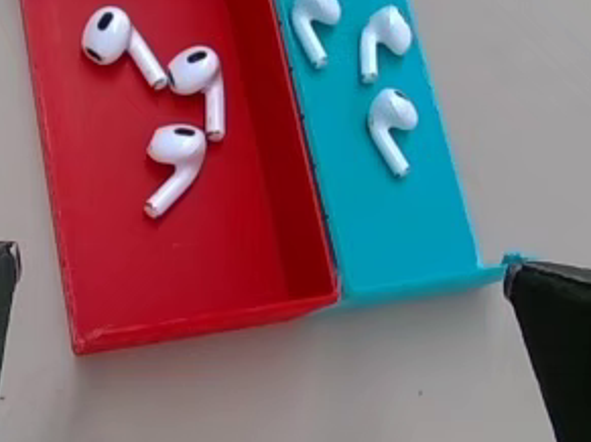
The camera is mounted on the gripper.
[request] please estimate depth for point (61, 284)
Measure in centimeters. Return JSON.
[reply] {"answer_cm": 23.4}
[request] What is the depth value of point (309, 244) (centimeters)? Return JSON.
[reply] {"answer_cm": 24.8}
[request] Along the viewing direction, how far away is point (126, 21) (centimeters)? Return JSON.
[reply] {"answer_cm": 25.3}
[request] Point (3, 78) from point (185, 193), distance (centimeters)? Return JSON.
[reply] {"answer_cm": 6.9}
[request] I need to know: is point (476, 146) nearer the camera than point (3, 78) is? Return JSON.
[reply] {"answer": false}
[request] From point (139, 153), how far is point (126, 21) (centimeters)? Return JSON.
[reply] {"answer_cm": 4.3}
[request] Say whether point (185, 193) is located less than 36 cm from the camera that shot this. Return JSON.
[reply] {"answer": true}
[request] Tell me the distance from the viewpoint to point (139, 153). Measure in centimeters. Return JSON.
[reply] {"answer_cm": 25.4}
